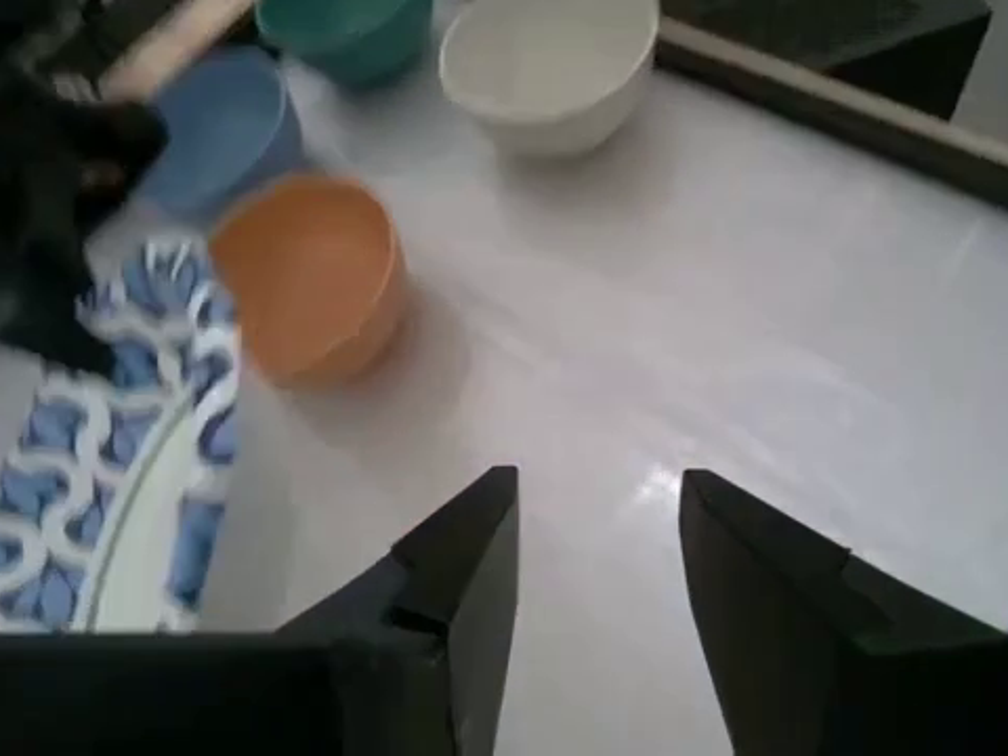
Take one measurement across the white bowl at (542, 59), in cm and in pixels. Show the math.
Real size ≈ 14.0 cm
Edges: (442, 77), (647, 77)
Size in the image = 647 - 442 = 205 px
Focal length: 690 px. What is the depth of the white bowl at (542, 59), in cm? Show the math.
Distance = focal length × real size / size in the image = 690 × 14.0 / 205 = 47.1 cm
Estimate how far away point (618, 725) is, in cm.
32.2
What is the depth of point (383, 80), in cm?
58.4
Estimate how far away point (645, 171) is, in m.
0.464
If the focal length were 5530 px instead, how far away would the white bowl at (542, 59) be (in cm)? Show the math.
Distance = focal length × real size / size in the image = 5530 × 14.0 / 205 = 377.7 cm
